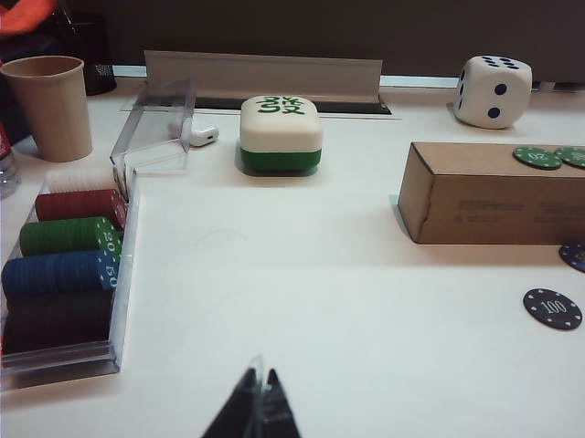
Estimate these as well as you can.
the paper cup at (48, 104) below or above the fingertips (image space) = above
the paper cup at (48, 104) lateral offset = 24.0 cm to the left
